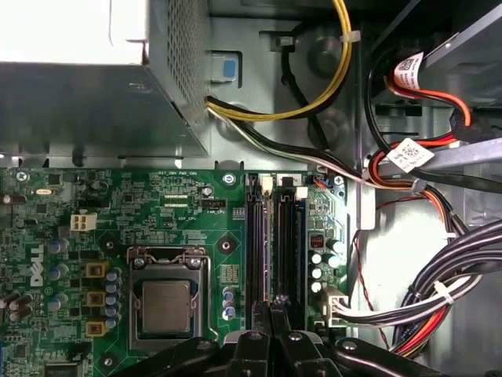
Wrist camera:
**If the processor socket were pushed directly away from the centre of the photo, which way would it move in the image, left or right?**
Left.

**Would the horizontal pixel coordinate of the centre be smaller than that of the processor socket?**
No.

